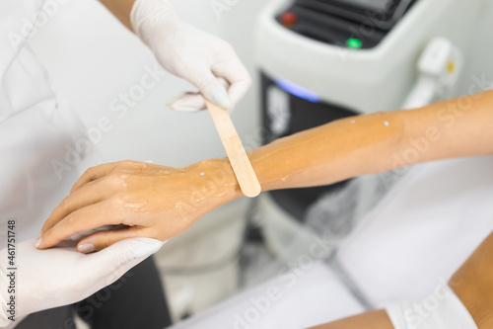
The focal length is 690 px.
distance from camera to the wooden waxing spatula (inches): 24.2
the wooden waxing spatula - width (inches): 0.6
